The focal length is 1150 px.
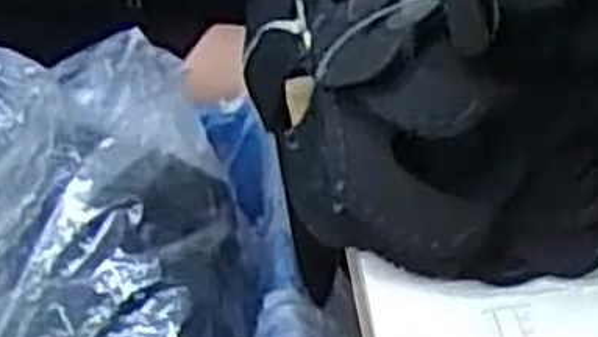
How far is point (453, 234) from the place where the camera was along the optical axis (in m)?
0.514

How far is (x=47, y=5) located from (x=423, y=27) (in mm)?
852

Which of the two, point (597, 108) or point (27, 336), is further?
point (27, 336)

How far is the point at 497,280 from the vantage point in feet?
1.726

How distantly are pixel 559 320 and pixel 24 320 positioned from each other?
1.259 feet

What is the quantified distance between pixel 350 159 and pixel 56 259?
299 millimetres

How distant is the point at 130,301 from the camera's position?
76.7 centimetres

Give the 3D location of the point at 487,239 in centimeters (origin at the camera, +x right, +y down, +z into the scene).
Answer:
(8.6, 3.2, 51.6)

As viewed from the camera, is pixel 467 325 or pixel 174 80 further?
pixel 174 80

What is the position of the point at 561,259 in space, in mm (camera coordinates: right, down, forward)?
(123, 43, 531)

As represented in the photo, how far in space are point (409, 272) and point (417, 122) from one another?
0.072m

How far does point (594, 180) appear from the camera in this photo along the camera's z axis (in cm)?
54.4

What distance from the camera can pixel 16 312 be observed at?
0.766 metres

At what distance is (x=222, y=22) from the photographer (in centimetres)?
129.0

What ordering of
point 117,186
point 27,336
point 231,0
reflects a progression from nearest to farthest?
point 27,336 < point 117,186 < point 231,0

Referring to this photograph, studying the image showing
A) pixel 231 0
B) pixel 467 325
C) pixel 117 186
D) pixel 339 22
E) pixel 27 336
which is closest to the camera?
pixel 467 325

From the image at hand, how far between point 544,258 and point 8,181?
497 millimetres

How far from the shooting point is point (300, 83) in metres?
0.753

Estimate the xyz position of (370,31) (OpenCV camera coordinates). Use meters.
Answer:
(0.040, -0.075, 0.633)

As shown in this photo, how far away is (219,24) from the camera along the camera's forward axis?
128.4cm

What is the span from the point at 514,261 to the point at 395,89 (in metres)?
0.105

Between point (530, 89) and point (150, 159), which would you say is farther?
point (150, 159)

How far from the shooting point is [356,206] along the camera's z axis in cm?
55.1
